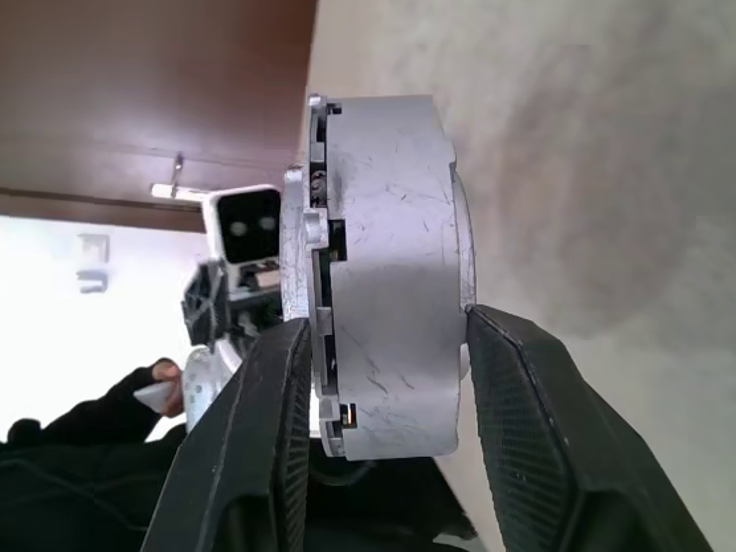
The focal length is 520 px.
farther one between the surface at (669,97) and the surface at (583,212) = surface at (583,212)
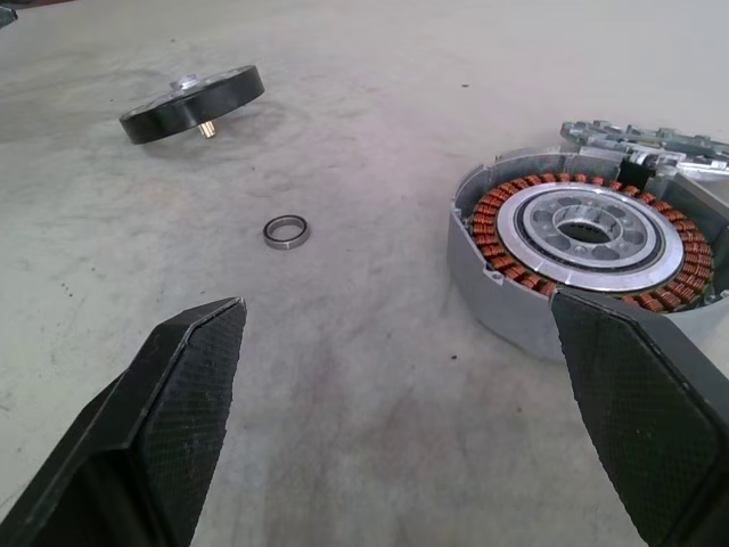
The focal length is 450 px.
farther one between the surface at (204,59) and the surface at (650,270) = surface at (204,59)
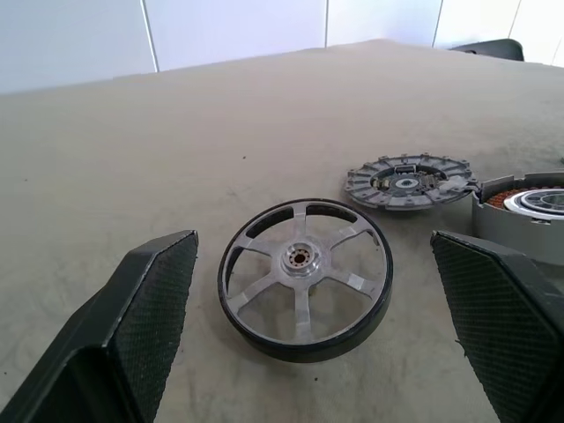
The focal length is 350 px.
farther one between the surface at (302,406) and the surface at (508,276) = surface at (302,406)
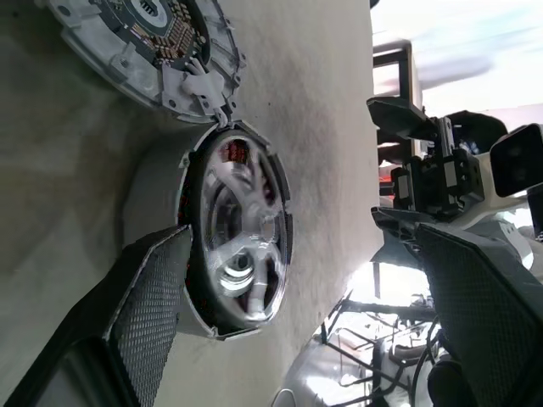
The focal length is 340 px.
farther one between the surface at (516,368) and the surface at (328,38) = surface at (328,38)
